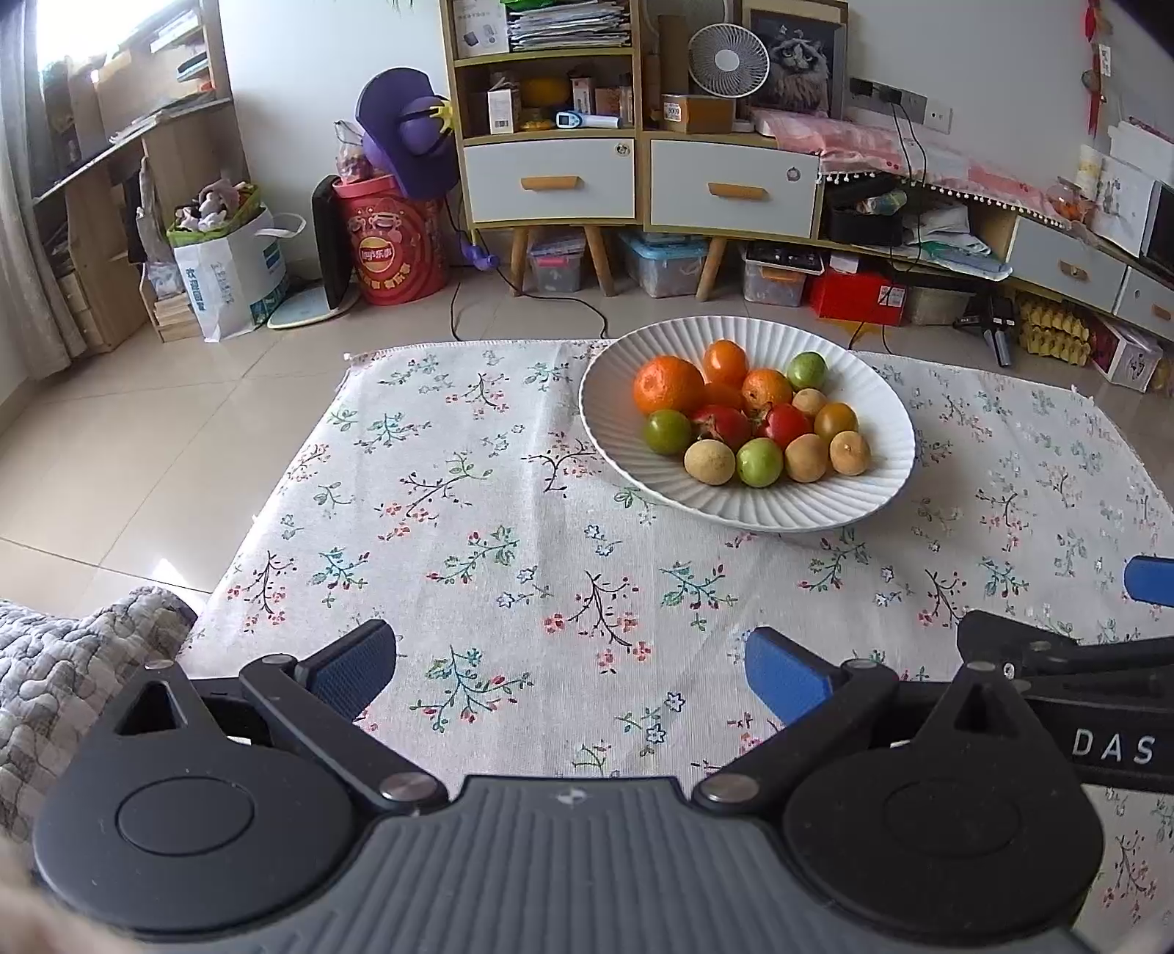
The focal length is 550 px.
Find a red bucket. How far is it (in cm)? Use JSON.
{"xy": [393, 233], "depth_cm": 112.9}
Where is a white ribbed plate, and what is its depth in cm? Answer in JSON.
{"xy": [784, 508], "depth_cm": 26.5}
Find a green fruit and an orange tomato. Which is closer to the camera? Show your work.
Green fruit: pixel (760, 459), depth ≈ 27.7 cm
Orange tomato: pixel (723, 362), depth ≈ 33.6 cm
Depths: 27.7 < 33.6
Closer: green fruit
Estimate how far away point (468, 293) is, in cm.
125.3
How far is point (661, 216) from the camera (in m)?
1.023
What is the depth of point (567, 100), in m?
0.970
